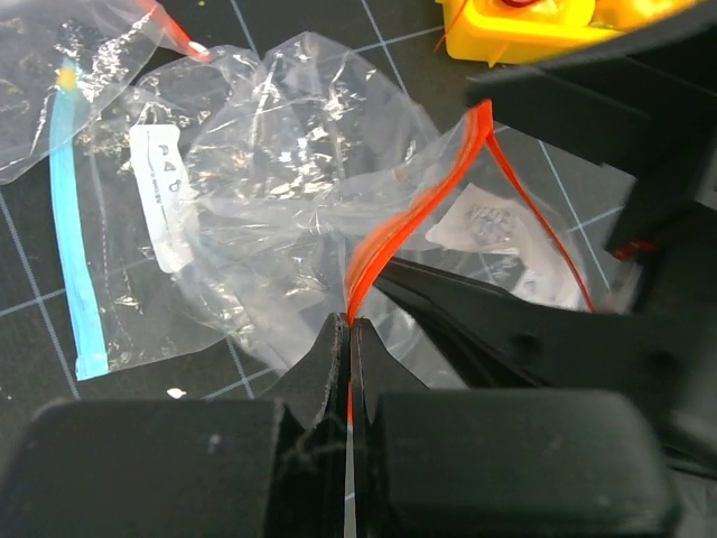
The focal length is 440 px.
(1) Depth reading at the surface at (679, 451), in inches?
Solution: 2.7 inches
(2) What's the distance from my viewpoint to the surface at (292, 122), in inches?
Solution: 13.4 inches
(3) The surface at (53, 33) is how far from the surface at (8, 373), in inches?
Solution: 8.9 inches
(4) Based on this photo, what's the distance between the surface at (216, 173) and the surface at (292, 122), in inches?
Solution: 2.8 inches
